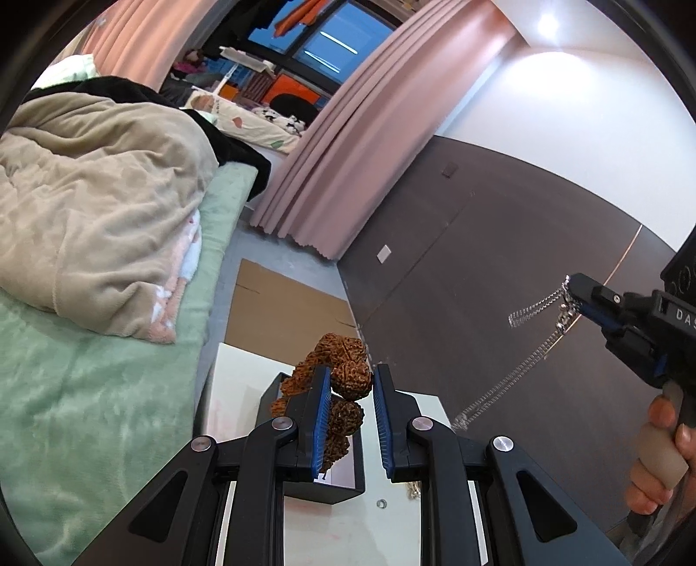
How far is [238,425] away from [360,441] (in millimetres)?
134

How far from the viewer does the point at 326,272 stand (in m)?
1.778

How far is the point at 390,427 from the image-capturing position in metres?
0.081

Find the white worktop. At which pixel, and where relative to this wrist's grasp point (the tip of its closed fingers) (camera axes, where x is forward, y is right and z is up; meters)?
(244, 370), offset (0.181, -0.132, -0.050)

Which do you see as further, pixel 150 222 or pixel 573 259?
pixel 573 259

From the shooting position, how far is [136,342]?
0.232 metres

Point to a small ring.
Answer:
(382, 504)

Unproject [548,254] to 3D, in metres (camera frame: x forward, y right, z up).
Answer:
(0.712, 0.672, 0.164)

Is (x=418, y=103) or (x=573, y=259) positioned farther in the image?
(x=418, y=103)

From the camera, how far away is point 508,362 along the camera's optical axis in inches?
28.67

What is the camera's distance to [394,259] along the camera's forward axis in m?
1.421

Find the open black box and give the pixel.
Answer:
[348,482]

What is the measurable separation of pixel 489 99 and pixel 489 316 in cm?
144.7

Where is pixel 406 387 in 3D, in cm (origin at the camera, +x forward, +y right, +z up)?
(104.3, 23.2, -34.8)

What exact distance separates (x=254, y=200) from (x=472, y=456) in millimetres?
1659

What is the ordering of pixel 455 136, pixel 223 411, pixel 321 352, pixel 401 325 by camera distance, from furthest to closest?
pixel 455 136
pixel 401 325
pixel 223 411
pixel 321 352

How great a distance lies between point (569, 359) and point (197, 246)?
3.117 feet

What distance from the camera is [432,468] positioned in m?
0.060

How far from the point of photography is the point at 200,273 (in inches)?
15.85

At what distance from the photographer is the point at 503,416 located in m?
0.670
